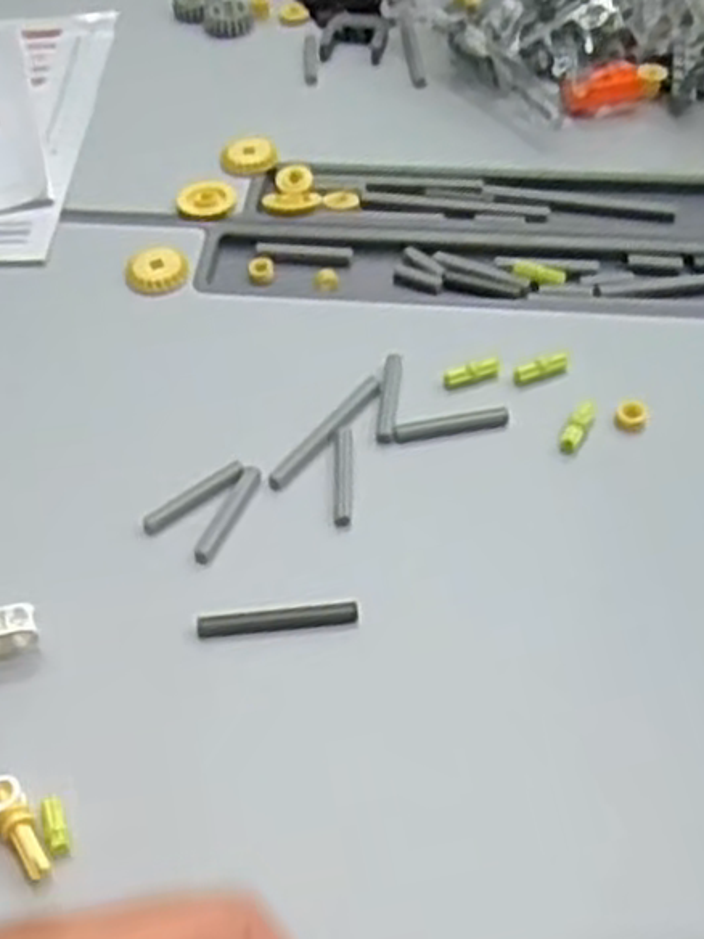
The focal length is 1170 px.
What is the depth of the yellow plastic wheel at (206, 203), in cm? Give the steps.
Endpoints: (174, 200), (238, 200)
True size ≈ 2.7 cm
Apparent size = 238 - 174 = 64 px
Depth = focal length * true size / apparent size = 1170 * 2.7 / 64 = 49.4 cm
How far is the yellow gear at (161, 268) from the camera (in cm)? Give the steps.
Endpoints: (124, 271), (189, 271)
True size ≈ 2.6 cm
Apparent size = 189 - 124 = 65 px
Depth = focal length * true size / apparent size = 1170 * 2.6 / 65 = 46.8 cm
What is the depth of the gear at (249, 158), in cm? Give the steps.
Endpoints: (220, 156), (278, 156)
True size ≈ 2.6 cm
Apparent size = 278 - 220 = 58 px
Depth = focal length * true size / apparent size = 1170 * 2.6 / 58 = 52.4 cm
